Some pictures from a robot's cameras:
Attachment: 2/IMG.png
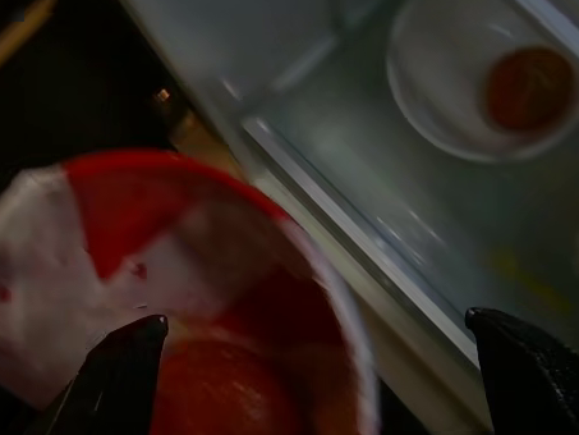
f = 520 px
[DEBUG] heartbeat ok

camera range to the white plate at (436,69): 38.7 centimeters.
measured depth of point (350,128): 40.8 centimeters.
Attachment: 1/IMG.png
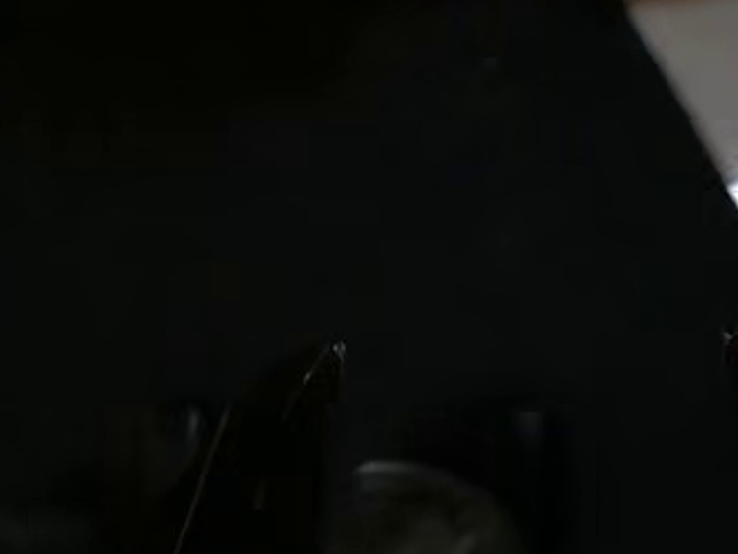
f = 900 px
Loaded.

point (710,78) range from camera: 59.9 centimeters.
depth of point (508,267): 63.9 centimeters.
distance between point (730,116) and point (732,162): 3.3 centimeters.
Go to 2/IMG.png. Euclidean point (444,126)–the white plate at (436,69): 4.4 centimeters.
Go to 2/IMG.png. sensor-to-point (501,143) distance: 37.0 centimeters.
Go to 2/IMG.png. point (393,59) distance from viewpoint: 38.4 centimeters.
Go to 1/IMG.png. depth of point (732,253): 60.0 centimeters.
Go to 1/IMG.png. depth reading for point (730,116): 59.5 centimeters.
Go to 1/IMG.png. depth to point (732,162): 59.7 centimeters.
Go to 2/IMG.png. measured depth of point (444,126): 37.8 centimeters.
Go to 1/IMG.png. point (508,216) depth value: 64.4 centimeters.
